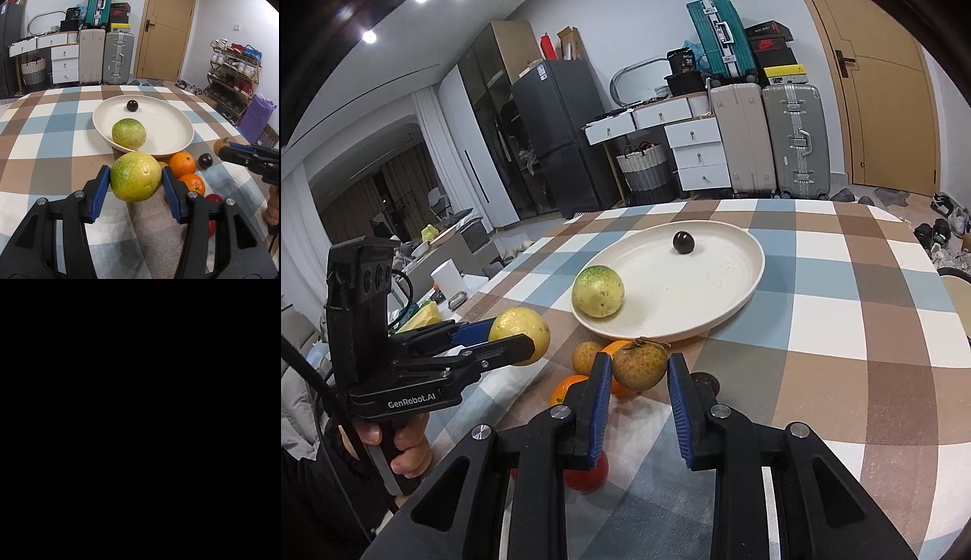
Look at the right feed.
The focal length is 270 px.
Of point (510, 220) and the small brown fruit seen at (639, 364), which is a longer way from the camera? The more distant is point (510, 220).
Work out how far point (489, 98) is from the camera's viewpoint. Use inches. I'd estimate 74.5 inches.
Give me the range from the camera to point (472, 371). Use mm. Approximately 128 millimetres.
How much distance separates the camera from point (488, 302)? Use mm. Depth: 409 millimetres.
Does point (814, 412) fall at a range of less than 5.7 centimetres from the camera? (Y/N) N.
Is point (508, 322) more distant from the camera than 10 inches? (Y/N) N.
